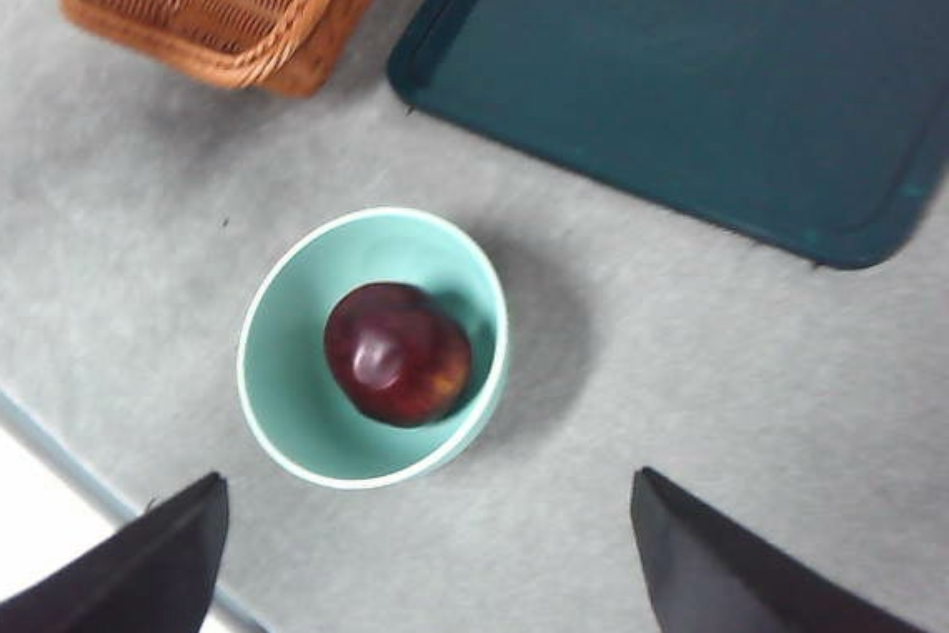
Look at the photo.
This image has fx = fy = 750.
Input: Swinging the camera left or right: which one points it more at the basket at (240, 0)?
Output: left
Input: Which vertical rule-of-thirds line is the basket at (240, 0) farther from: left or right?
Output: right
